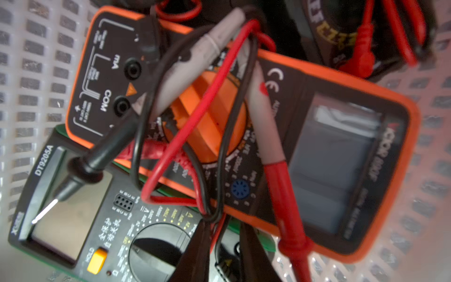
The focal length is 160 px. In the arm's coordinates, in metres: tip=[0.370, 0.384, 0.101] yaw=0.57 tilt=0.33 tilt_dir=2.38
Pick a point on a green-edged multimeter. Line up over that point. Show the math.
Green-edged multimeter: at (72, 219)
Going straight down, the gripper lands at: (223, 228)
Gap right in the image: about -0.104 m
Gap up in the image: about -0.002 m
Image right, in the arm's axes = (cos(yaw), sin(yaw)) = (cos(0.57), sin(0.57)) = (0.842, 0.540)
Image up, in the arm's axes = (-sin(yaw), cos(yaw)) = (-0.540, 0.842)
Move = gap right * image right + gap up * image up = -0.104 * (0.842, 0.540) + (-0.002) * (-0.540, 0.842) = (-0.086, -0.058) m
Target = tip + move = (0.370, 0.384) + (-0.086, -0.058) = (0.284, 0.326) m
Distance to move = sqrt((-0.086)^2 + (-0.058)^2) = 0.104 m
Lined up before the move (within 0.02 m)? 0.104 >= 0.02, so no
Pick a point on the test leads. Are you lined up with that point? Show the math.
Test leads: at (283, 190)
Going straight down, the gripper lands at: (223, 228)
Gap right in the image: about 0.026 m
Gap up in the image: about 0.035 m
Image right, in the arm's axes = (cos(yaw), sin(yaw)) = (cos(0.57), sin(0.57)) = (0.842, 0.540)
Image up, in the arm's axes = (-sin(yaw), cos(yaw)) = (-0.540, 0.842)
Move = gap right * image right + gap up * image up = 0.026 * (0.842, 0.540) + 0.035 * (-0.540, 0.842) = (0.003, 0.044) m
Target = tip + move = (0.370, 0.384) + (0.003, 0.044) = (0.373, 0.428) m
Distance to move = sqrt(0.003^2 + 0.044^2) = 0.044 m
Lined up (within 0.02 m)? 0.044 >= 0.02, so no
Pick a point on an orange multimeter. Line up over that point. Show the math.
Orange multimeter: at (336, 158)
Going straight down, the gripper lands at: (223, 228)
Gap right in the image: about 0.052 m
Gap up in the image: about 0.045 m
Image right, in the arm's axes = (cos(yaw), sin(yaw)) = (cos(0.57), sin(0.57)) = (0.842, 0.540)
Image up, in the arm's axes = (-sin(yaw), cos(yaw)) = (-0.540, 0.842)
Move = gap right * image right + gap up * image up = 0.052 * (0.842, 0.540) + 0.045 * (-0.540, 0.842) = (0.019, 0.066) m
Target = tip + move = (0.370, 0.384) + (0.019, 0.066) = (0.389, 0.450) m
Distance to move = sqrt(0.019^2 + 0.066^2) = 0.069 m
Lined up before the move (within 0.02 m)? 0.069 >= 0.02, so no
